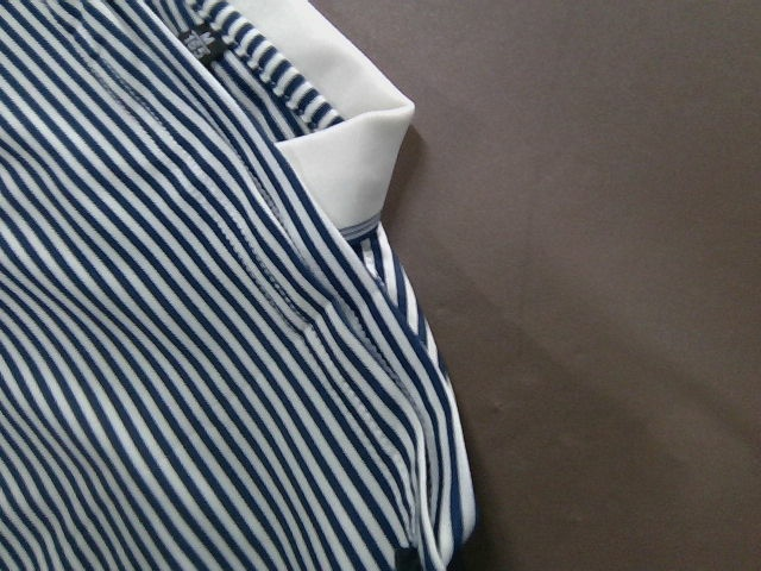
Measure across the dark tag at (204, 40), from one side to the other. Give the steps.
Actual size ≈ 1.1 cm
Edges: (192, 53), (214, 31)
Size in the image = sqrt((214 - 192)^2 + (53 - 31)^2) = 31 px
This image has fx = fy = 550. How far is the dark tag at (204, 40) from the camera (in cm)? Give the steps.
Depth = focal length * actual size / size in the image = 550 * 1.1 / 31 = 19.5 cm
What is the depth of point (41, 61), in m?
0.202
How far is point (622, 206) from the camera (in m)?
0.175
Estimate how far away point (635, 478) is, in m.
0.167
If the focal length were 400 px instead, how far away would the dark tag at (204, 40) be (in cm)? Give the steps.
Depth = focal length * actual size / size in the image = 400 * 1.1 / 31 = 14.2 cm
